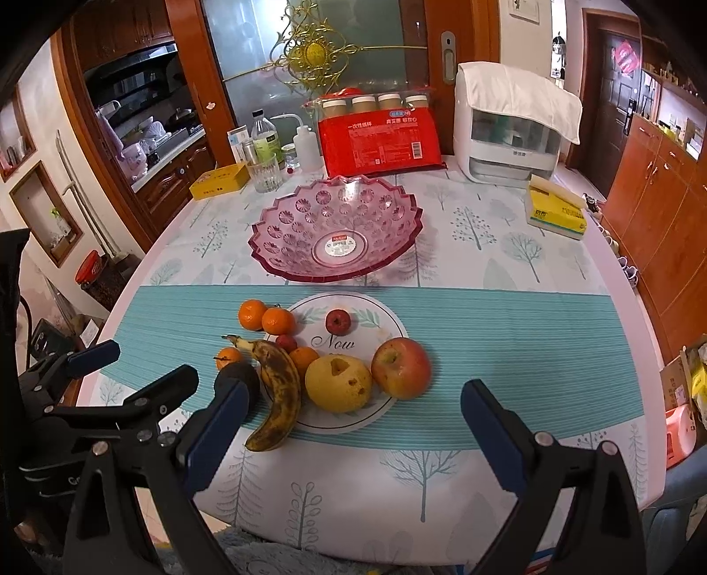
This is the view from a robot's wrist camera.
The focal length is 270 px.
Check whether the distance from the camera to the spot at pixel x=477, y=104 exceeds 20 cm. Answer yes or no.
yes
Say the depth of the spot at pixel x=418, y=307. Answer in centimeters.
37.6 cm, roughly.
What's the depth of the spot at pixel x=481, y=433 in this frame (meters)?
It's about 0.090 m away.
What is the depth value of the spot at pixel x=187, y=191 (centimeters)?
Around 144.1 cm.
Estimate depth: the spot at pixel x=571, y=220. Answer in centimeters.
The spot at pixel x=571, y=220 sits about 39.5 cm away.
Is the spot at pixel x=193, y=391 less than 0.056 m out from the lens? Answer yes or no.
no
